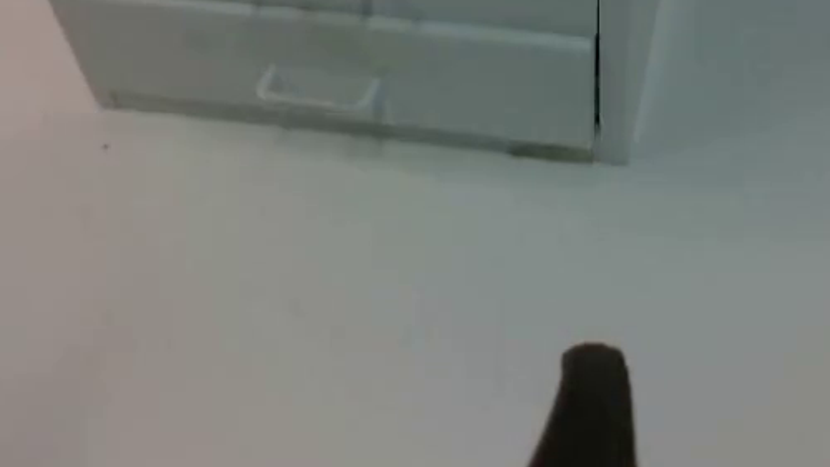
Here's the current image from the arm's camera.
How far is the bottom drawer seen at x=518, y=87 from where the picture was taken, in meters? 0.574m.
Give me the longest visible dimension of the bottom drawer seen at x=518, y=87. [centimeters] 32.1cm.
